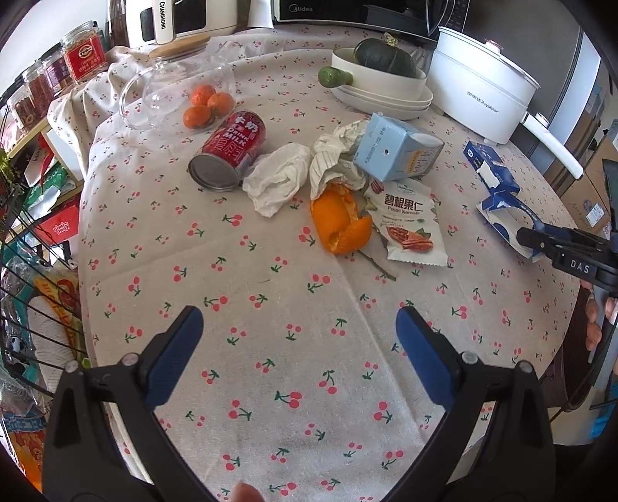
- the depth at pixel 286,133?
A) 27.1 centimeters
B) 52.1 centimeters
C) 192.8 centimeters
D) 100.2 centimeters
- A
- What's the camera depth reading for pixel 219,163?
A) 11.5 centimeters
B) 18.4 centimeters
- B
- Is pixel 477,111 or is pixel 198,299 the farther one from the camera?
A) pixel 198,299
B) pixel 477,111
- B
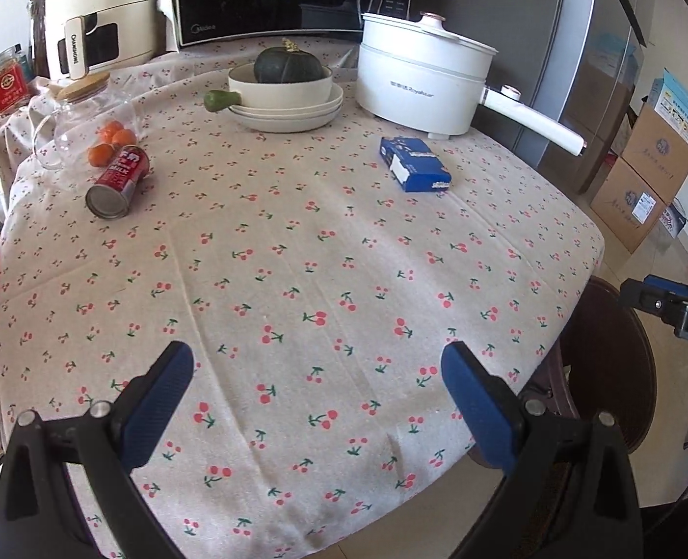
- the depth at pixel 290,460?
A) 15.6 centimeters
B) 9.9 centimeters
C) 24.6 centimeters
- A
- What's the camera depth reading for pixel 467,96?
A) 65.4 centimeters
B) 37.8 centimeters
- B
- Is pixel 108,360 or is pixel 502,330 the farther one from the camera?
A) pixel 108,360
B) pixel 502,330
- B
